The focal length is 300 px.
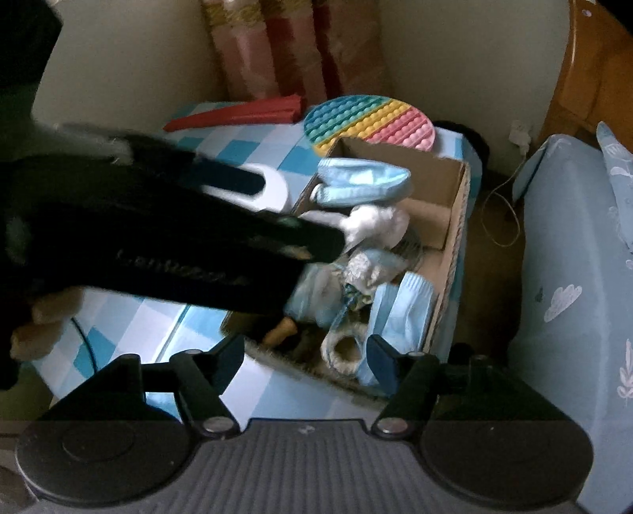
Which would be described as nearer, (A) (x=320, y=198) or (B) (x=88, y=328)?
(A) (x=320, y=198)

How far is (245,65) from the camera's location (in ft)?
1.555

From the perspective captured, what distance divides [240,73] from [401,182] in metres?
0.575

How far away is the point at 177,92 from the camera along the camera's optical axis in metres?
0.502

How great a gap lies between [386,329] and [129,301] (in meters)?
0.266

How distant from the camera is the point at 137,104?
425 millimetres

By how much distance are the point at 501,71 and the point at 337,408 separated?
3.588 ft

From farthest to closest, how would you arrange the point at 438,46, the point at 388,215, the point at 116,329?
the point at 438,46 > the point at 116,329 > the point at 388,215

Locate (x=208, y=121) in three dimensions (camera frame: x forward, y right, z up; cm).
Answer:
(44.9, -17.5, 26.2)

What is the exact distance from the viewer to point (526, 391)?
0.209ft

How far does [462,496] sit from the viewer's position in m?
0.036

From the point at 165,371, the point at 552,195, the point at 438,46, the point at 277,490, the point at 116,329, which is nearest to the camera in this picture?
the point at 277,490

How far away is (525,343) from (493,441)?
0.688 meters

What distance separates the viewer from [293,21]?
0.439 m

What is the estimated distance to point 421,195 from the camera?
0.291 m

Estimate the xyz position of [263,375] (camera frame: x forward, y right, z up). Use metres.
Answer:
(0.230, -0.037, -0.086)

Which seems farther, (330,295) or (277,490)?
(330,295)

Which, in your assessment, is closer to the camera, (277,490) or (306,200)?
(277,490)

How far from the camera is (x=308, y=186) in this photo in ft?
0.812

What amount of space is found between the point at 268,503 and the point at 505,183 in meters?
1.277

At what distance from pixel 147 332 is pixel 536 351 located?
0.698 m

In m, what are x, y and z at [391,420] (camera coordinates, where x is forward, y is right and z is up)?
(0.062, 0.020, -0.036)

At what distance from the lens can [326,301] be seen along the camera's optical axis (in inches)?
8.25
